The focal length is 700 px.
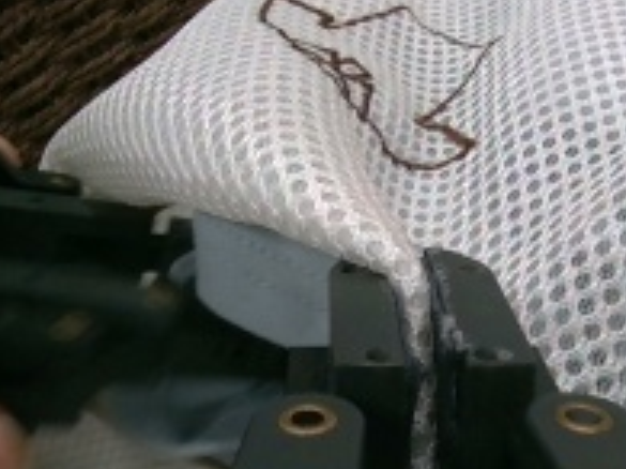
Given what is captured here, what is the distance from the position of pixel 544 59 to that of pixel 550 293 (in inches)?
3.12

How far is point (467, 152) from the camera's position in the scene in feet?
0.534

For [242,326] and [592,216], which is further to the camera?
[242,326]

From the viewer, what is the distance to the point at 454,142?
166 mm

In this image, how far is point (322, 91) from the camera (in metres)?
0.161

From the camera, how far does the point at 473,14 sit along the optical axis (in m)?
0.196

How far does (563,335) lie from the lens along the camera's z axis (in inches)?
4.17

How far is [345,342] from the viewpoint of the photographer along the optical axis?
8.4 centimetres

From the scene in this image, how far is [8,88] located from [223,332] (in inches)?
6.18

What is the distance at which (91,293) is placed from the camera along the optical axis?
13.5 centimetres

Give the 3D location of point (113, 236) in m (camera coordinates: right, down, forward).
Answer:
(-0.045, 0.001, 0.164)

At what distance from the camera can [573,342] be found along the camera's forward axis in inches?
4.15

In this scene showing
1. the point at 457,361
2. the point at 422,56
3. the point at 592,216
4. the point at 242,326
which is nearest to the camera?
the point at 457,361

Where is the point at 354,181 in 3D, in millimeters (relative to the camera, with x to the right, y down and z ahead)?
(8, -9, 128)

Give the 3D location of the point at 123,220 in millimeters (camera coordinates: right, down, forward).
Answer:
(-43, -3, 163)

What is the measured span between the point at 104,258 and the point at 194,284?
0.030 m

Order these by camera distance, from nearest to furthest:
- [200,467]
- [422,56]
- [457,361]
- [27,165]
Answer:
[457,361]
[200,467]
[422,56]
[27,165]

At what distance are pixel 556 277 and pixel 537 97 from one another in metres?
0.064

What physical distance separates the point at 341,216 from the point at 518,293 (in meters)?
0.032

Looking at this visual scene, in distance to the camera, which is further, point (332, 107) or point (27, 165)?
point (27, 165)

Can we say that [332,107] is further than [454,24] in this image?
No

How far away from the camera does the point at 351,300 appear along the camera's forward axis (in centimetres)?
9.5
